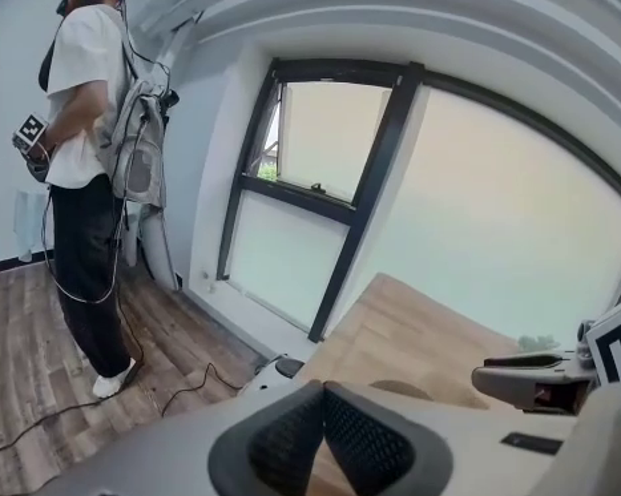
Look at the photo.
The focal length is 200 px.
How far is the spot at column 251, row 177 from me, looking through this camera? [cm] Approximately 130.4 centimeters
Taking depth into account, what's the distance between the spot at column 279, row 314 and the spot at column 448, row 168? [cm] Approximately 134.2 centimeters
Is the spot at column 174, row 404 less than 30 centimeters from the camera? No
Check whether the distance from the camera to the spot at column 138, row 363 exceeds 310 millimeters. Yes
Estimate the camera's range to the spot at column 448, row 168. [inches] Approximately 33.8 inches
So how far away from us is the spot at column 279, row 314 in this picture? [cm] Approximately 134.0 centimeters
